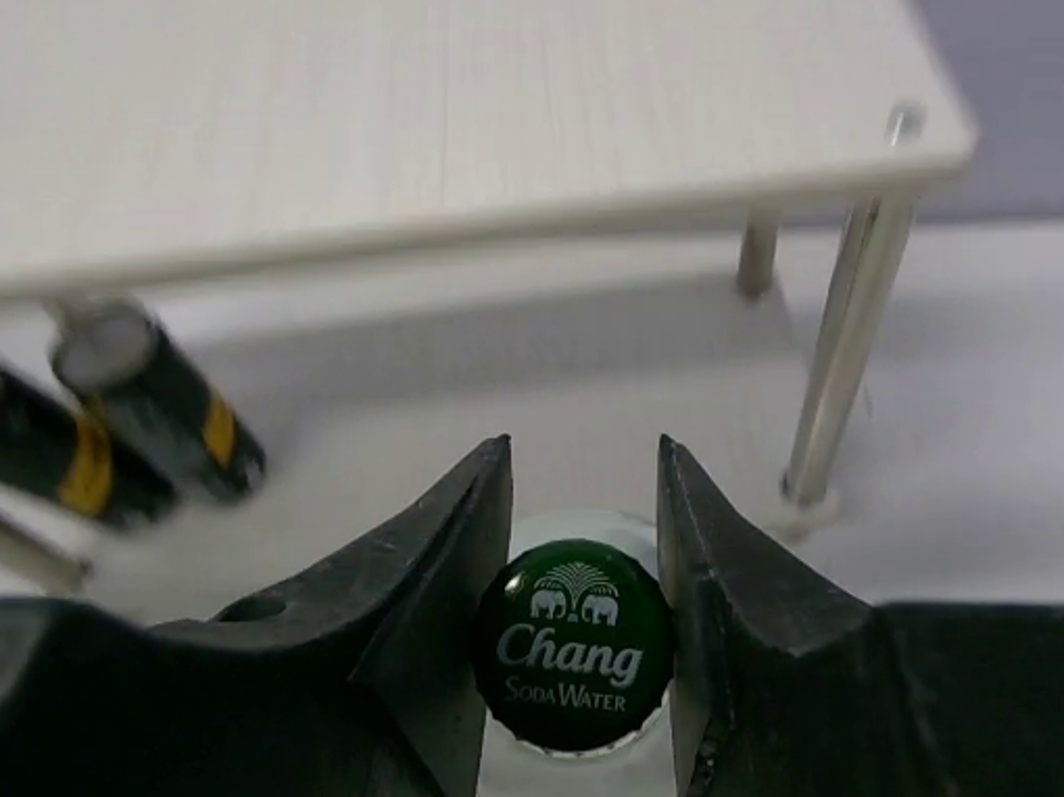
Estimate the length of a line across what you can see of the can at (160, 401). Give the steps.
Real size ≈ 5.3 cm
Edge pixels: (123, 439), (194, 368)
Size in the image = √((194 − 123)² + (439 − 368)²) = 100 px
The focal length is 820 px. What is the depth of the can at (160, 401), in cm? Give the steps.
Depth = focal length × real size / size in the image = 820 × 5.3 / 100 = 43.5 cm
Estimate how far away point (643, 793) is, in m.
0.129
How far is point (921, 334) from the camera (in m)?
0.634
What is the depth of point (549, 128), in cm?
28.1
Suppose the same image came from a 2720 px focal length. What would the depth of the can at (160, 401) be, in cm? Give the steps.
Depth = focal length × real size / size in the image = 2720 × 5.3 / 100 = 144.2 cm
